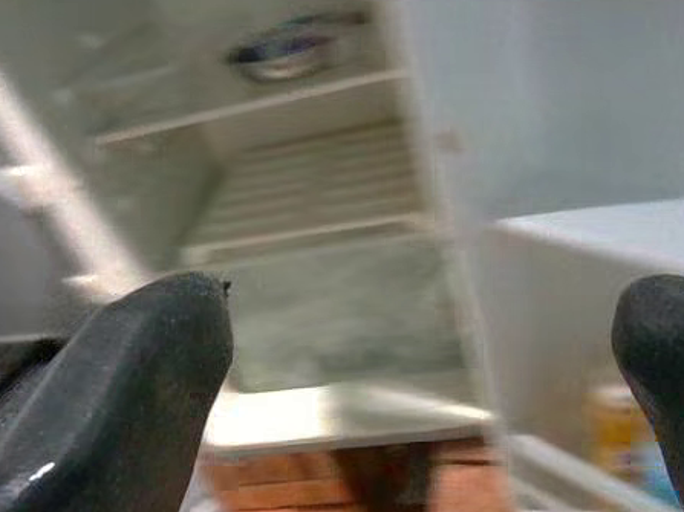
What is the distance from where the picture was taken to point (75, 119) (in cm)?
60.0

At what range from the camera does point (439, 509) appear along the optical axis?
71.8 cm

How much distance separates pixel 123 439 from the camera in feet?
0.215

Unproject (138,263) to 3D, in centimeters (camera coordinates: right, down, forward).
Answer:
(-21.2, 0.9, 67.1)

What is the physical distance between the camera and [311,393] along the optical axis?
0.835 metres

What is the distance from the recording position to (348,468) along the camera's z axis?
891mm

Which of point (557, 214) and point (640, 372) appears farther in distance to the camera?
point (557, 214)

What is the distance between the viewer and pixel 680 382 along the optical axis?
0.081 meters

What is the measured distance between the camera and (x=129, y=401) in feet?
0.217

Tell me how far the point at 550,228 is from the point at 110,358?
0.366 meters

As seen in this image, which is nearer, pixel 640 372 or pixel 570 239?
pixel 640 372

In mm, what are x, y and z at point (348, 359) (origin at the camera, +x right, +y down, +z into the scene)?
(8, 141, 844)

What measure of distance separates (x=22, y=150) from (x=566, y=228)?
1.543 feet

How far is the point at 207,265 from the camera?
30.53 inches

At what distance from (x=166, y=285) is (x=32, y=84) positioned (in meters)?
0.558

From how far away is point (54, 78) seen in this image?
581 mm

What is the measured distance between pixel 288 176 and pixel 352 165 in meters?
0.087

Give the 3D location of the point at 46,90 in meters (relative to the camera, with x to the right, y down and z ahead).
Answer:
(-0.260, -0.146, 0.575)

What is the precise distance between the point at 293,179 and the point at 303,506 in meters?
0.466

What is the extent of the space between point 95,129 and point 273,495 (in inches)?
22.43
